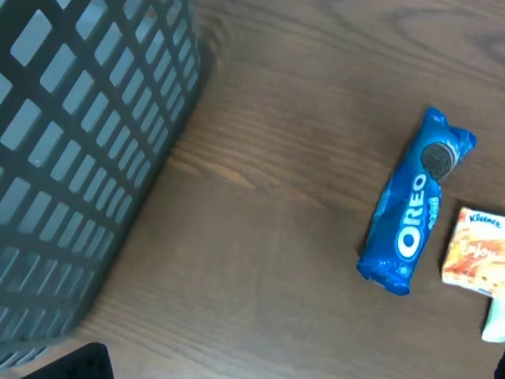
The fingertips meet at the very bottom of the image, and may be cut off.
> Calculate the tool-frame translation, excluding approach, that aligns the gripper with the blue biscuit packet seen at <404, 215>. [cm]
right by 9.7 centimeters; down by 8.9 centimeters
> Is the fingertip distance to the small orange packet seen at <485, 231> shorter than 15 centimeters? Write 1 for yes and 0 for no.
0
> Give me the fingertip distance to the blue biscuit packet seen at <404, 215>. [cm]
roughly 30.5 centimeters
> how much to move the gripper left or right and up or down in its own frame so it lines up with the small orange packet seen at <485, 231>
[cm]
right by 16.9 centimeters; down by 9.8 centimeters
